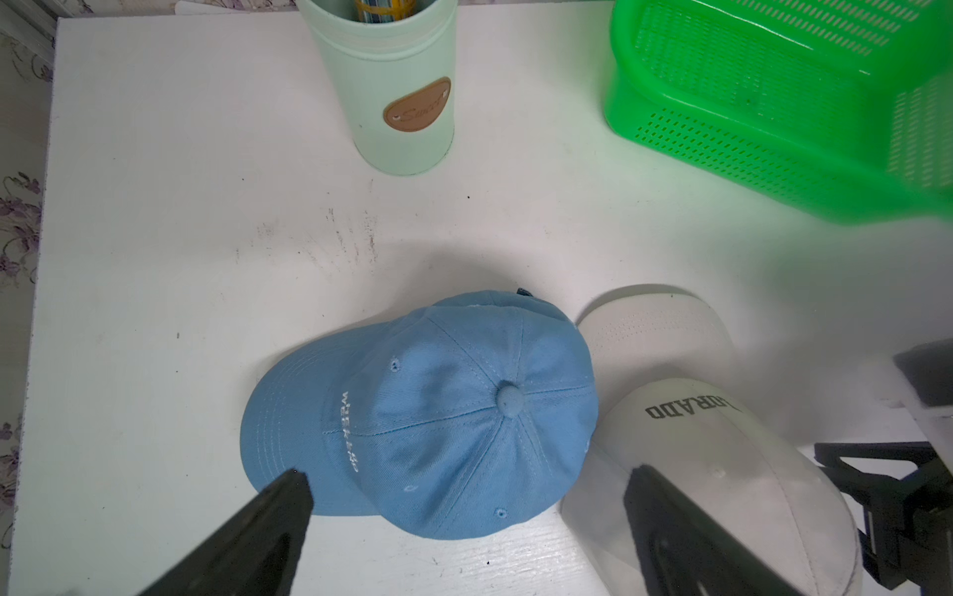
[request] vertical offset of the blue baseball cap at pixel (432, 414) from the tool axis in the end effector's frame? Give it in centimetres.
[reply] down: 6.0 cm
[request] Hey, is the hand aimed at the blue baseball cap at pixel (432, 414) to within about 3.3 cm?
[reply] no
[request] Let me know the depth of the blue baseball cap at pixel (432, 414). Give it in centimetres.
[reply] about 19.7 cm
